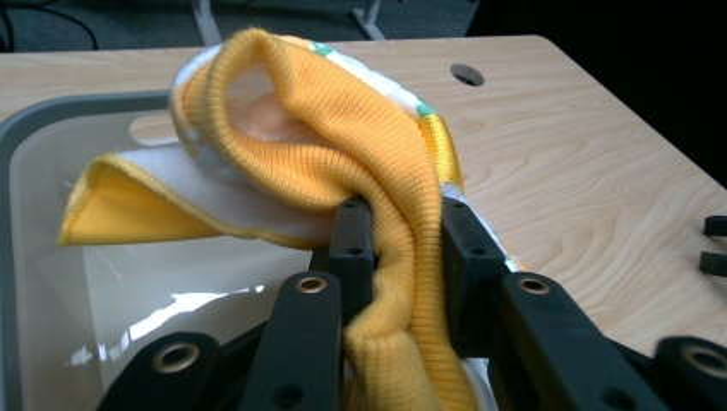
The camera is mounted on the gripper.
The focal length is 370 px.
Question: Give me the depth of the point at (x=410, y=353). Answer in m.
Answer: 0.072 m

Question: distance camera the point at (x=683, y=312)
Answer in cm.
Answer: 33.8 cm

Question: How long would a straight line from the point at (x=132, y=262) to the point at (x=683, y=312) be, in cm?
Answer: 45.4 cm

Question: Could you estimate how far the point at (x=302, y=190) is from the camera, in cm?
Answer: 9.8 cm

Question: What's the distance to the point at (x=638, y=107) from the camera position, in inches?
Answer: 36.8 in

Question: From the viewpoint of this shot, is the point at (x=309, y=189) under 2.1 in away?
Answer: no

